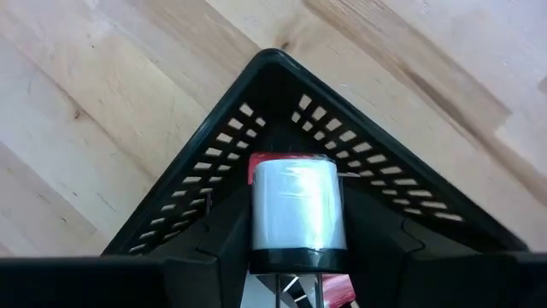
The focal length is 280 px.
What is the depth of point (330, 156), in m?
0.141
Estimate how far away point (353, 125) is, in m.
0.093
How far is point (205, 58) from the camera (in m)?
0.148
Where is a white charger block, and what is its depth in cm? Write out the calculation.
Pixel: (297, 204)
Edges: (299, 159), (299, 247)
Size in pixels = 247 - 159 = 88 px
Real size ~ 2.7 cm
Depth = focal length * real size / size in pixels = 280 * 2.7 / 88 = 8.6 cm
